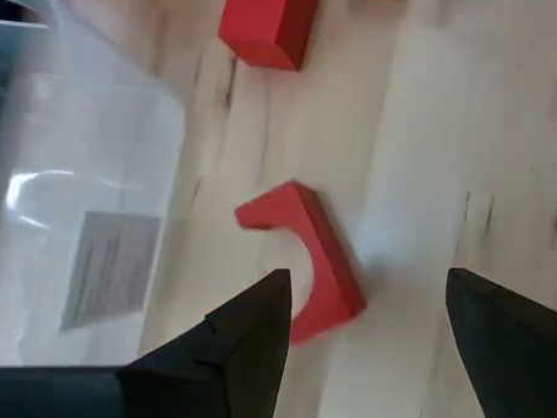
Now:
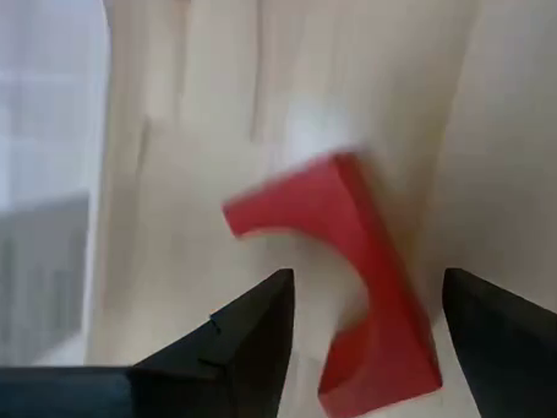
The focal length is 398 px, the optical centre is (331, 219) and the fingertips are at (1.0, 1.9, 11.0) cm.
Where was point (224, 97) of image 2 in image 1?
[244, 161]
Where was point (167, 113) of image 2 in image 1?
[211, 170]
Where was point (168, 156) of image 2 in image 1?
[210, 193]
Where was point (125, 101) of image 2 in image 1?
[189, 165]
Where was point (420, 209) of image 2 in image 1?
[357, 218]
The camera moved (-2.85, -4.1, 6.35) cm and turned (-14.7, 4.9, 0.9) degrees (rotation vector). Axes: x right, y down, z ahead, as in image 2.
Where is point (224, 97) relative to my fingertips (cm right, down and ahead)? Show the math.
Same point in image 1: (244, 161)
Lens distortion: small
Corrected for the turn = (244, 161) rotated by (14.7, -4.9, -0.9) degrees = (197, 49)
Shift in y = 49 - 97 = -48 px
Pixels from centre = 49 - 219 = -170 px
Depth = (focal length · move down - pixels from centre · move ahead) / shift = (398 · (-4.1) - (-170) · 6.35) / (-48) = (-1631.8 - (-1079.5)) / (-48) = -552.3 / (-48) = 11.5 cm
Right of the camera = (x - centre x) · depth / focal length = (224 - 331) · 11.5 / 398 = -3.1 cm
Down from the camera = (y - centre y) · depth / focal length = (97 - 219) · 11.5 / 398 = -3.5 cm
Offset = (right, down, depth) - fingertips = (-3.1, -3.5, 11.5) - (1.0, 1.9, 11.0) = (-4.1, -5.4, 0.5) cm
Between the fingers? no
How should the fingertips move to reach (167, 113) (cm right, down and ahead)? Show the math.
Same point in image 1: (211, 170)
Lens distortion: small
Corrected for the turn = (211, 170) rotated by (14.7, -4.9, -0.9) degrees = (161, 59)
Shift in y = 59 - 113 = -54 px
Pixels from centre = 59 - 219 = -160 px
Depth = (focal length · move down - pixels from centre · move ahead) / shift = (398 · (-4.1) - (-160) · 6.35) / (-54) = (-1631.8 - (-1016)) / (-54) = -615.8 / (-54) = 11.4 cm
Right of the camera = (x - centre x) · depth / focal length = (167 - 331) · 11.4 / 398 = -4.7 cm
Down from the camera = (y - centre y) · depth / focal length = (113 - 219) · 11.4 / 398 = -3.0 cm
Offset = (right, down, depth) - fingertips = (-4.7, -3.0, 11.4) - (1.0, 1.9, 11.0) = (-5.7, -4.9, 0.4) cm
Between the fingers? no
